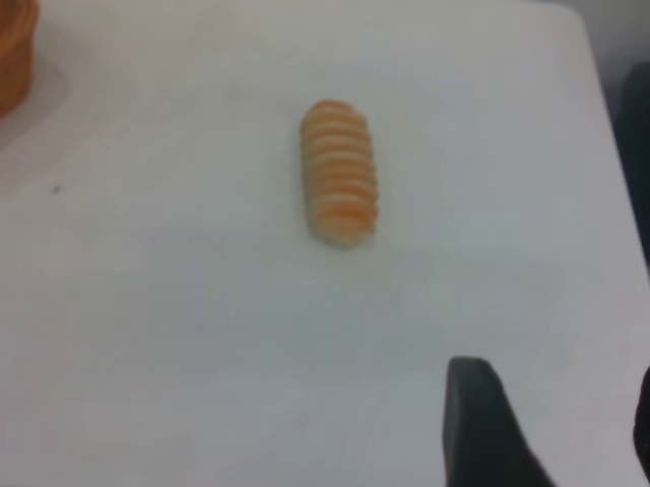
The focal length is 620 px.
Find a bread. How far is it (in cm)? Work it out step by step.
Location: (339, 170)
Edges: (301, 176), (374, 170)
Size in the image = √((374 − 301)² + (176 − 170)²) = 73 px
Physical size ≈ 6.3 cm
Distance = focal length × physical size / size in the image = 620 × 6.3 / 73 = 53.5 cm
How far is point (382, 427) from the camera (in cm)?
44.4
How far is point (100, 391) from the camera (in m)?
0.445
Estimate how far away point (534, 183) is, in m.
0.576
